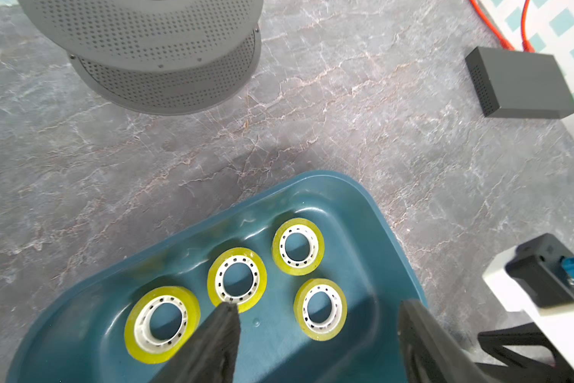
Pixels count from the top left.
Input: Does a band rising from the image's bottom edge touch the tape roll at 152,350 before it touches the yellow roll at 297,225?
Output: yes
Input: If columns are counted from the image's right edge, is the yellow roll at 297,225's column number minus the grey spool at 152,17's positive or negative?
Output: negative
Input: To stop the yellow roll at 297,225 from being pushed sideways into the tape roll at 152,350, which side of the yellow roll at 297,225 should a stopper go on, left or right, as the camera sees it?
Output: left
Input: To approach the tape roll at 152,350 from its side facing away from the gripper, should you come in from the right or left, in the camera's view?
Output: left
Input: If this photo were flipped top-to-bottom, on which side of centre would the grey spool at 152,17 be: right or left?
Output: left
